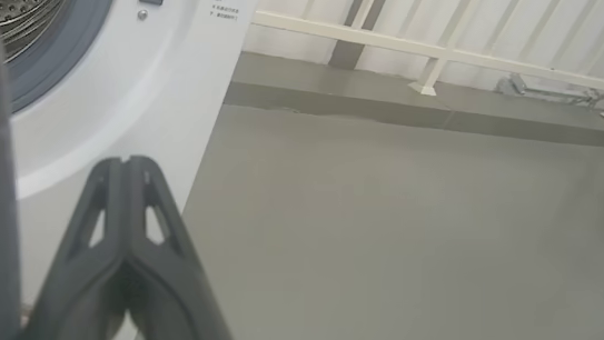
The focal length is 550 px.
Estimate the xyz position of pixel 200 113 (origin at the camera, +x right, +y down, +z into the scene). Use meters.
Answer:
(-0.094, -0.052, 0.524)

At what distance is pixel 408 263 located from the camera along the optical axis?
1165mm

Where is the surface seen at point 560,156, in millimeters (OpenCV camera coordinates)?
(834, -55, 2128)

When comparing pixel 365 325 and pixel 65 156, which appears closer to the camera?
pixel 65 156

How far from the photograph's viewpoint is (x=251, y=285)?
911 millimetres

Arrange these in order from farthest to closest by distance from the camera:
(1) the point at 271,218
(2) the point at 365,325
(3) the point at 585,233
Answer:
(3) the point at 585,233, (1) the point at 271,218, (2) the point at 365,325

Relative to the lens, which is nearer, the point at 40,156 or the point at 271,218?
the point at 40,156

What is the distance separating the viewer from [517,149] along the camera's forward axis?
2.03 m

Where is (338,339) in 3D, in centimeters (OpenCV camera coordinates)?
(4.9, 25.2, 89.2)

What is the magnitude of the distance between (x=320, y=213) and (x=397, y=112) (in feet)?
2.33

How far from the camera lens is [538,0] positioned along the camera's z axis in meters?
1.98

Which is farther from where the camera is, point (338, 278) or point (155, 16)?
point (338, 278)

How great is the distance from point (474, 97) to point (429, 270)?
1046mm

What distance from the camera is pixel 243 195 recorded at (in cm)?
112.7

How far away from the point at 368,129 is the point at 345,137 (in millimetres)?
134

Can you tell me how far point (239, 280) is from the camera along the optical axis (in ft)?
2.97

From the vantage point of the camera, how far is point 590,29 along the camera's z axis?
218.4cm

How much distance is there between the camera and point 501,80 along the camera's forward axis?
2180 millimetres

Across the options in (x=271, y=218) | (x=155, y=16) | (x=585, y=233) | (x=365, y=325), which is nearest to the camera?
(x=155, y=16)

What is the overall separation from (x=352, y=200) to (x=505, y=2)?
1.01 meters

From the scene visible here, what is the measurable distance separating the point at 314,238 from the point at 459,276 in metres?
0.30

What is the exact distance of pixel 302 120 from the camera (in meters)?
1.59

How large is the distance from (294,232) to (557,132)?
1.41 m
